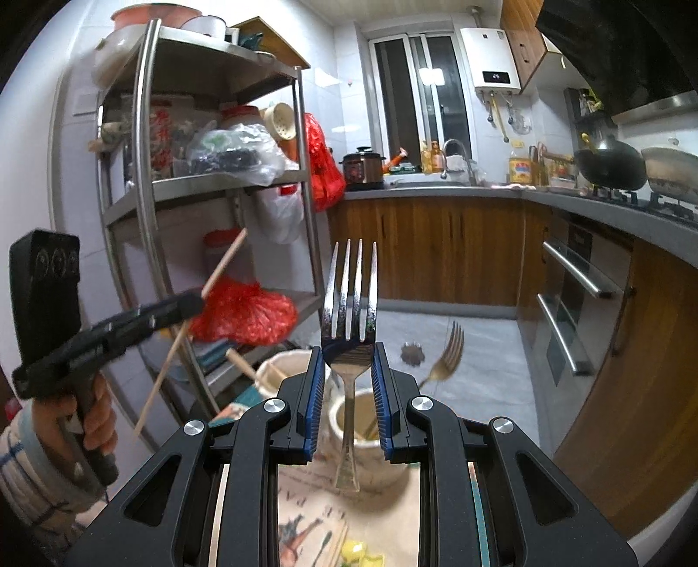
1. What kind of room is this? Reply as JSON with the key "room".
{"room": "kitchen"}
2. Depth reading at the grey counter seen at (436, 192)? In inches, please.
approximately 53.1 in
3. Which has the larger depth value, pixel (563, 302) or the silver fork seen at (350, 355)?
pixel (563, 302)
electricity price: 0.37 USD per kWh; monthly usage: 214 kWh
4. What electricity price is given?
0.37 USD per kWh
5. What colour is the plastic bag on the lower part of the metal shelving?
Bright red
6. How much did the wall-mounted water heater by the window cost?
I can't tell what the water heater cost from a photo.
